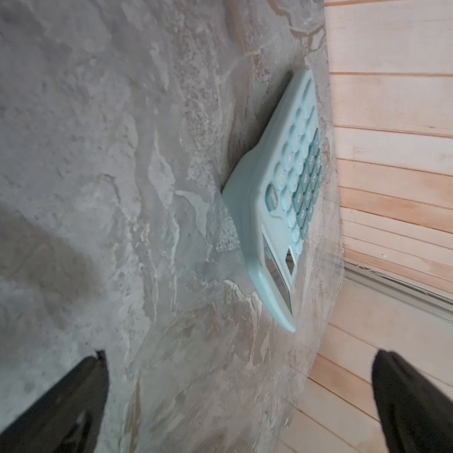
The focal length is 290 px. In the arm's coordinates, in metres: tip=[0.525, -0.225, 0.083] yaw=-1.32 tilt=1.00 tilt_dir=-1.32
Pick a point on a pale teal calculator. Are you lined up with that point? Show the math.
Pale teal calculator: at (271, 188)
Spot straight below the gripper: (119, 288)
Offset right in the image ≈ 0.081 m
Offset up in the image ≈ 0.021 m
Image right, in the arm's axes = (cos(yaw), sin(yaw)) = (cos(-1.32), sin(-1.32)) = (0.248, -0.969)
Image up, in the arm's axes = (-sin(yaw), cos(yaw)) = (0.969, 0.248)
Move = offset right × image right + offset up × image up = 0.081 × (0.248, -0.969) + 0.021 × (0.969, 0.248) = (0.040, -0.073) m
Goal = tip + move = (0.525, -0.225) + (0.040, -0.073) = (0.565, -0.298) m
Length of the move = √(0.040² + (-0.073)²) = 0.083 m
Lined up (within 0.02 m)? 0.083 ≥ 0.02, so no
